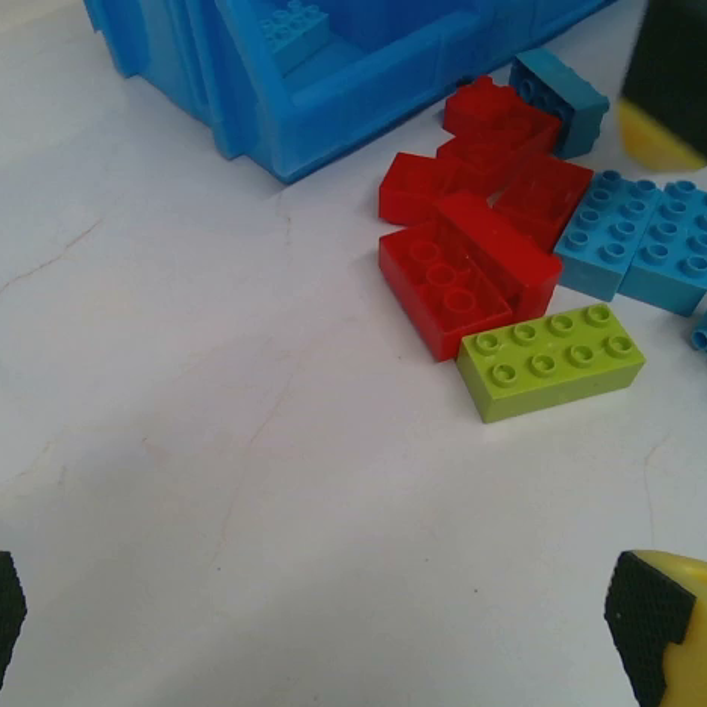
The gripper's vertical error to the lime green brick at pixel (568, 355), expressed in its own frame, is 2.6 cm down.
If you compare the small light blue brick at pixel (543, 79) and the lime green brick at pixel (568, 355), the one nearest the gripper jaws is the lime green brick.
